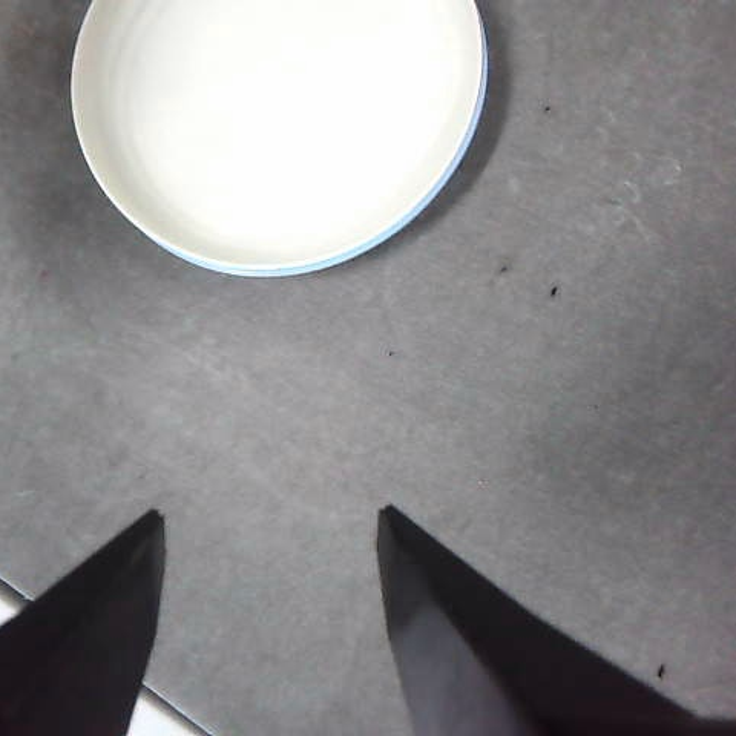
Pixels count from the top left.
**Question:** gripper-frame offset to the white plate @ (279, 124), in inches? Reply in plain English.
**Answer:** To get to the white plate @ (279, 124): 0.2 in right, 2.3 in up and 10.9 in forward.

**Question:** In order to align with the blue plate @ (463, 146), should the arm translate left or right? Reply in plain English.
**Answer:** Hmm, right.

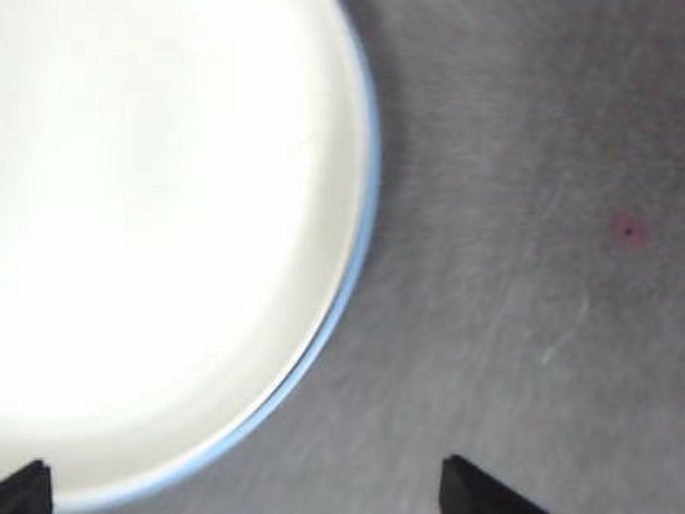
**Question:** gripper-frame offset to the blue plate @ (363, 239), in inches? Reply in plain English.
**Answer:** To get to the blue plate @ (363, 239): 1.3 in right, 0.4 in up and 4.3 in forward.

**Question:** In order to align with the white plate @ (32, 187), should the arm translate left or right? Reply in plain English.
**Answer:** Hmm, left.

